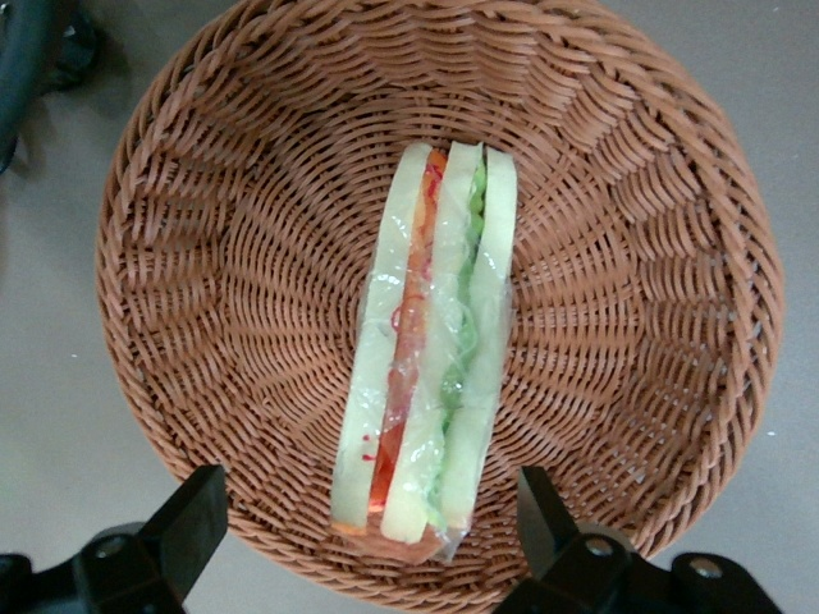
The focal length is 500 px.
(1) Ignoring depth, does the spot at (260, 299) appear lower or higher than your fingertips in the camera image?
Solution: The spot at (260, 299) is higher in the camera image.
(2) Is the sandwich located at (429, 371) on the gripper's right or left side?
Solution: Right.
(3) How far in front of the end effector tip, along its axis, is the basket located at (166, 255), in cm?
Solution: Something like 9.2 centimeters.
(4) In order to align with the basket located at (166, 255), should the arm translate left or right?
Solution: For the basket located at (166, 255), it's left.
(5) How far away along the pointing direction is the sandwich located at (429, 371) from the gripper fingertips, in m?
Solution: Still 0.012 meters.
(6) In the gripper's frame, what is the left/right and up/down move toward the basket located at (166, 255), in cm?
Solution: Move the gripper 10.8 centimeters to the left and 6.7 centimeters up.
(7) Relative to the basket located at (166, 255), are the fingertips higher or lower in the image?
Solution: The fingertips are lower in the image.
